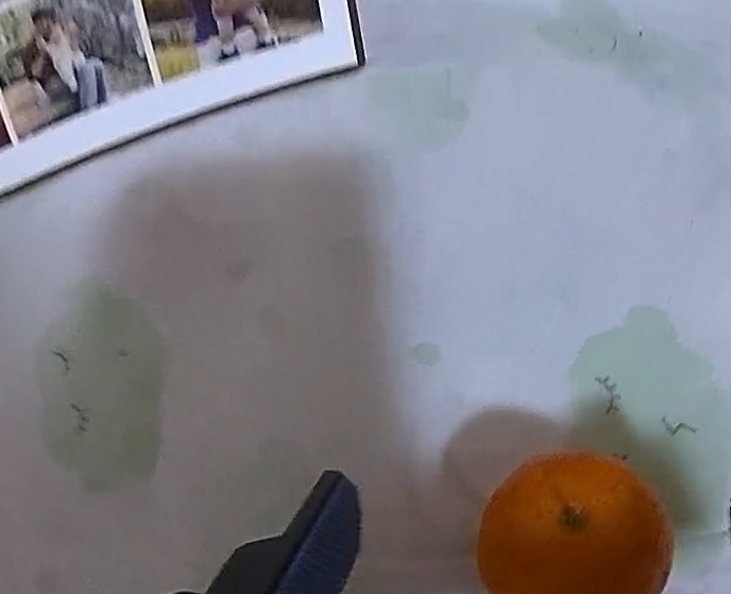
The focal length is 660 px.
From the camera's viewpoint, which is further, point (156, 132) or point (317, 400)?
point (156, 132)

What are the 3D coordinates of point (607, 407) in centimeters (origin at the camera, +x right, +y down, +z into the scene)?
(5.9, 2.8, 15.2)

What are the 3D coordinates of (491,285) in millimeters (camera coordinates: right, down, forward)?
(35, -3, 181)

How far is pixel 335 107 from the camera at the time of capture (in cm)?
24.2

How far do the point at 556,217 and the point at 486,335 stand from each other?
48mm

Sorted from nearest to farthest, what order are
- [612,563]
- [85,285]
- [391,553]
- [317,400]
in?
[612,563] < [391,553] < [317,400] < [85,285]

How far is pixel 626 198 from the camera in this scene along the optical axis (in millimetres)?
193

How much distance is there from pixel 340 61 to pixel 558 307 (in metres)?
0.141

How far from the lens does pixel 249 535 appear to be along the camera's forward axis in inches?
5.82

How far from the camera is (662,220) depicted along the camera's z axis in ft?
0.610

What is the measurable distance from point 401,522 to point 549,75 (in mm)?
177

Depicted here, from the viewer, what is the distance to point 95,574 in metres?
0.146

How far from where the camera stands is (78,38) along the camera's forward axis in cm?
22.2

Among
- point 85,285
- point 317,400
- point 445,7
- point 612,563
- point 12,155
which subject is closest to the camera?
point 612,563

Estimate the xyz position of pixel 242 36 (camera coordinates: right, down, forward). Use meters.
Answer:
(-0.052, -0.099, 0.238)

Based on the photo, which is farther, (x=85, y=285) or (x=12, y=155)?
(x=12, y=155)

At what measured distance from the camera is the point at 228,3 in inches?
9.06

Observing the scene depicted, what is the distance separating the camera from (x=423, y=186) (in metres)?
0.209

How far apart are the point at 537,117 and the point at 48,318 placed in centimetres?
18.3

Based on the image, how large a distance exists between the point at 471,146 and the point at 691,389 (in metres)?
0.111

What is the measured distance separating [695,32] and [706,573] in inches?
9.22

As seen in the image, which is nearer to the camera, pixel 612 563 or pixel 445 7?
pixel 612 563

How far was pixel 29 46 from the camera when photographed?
0.217 meters
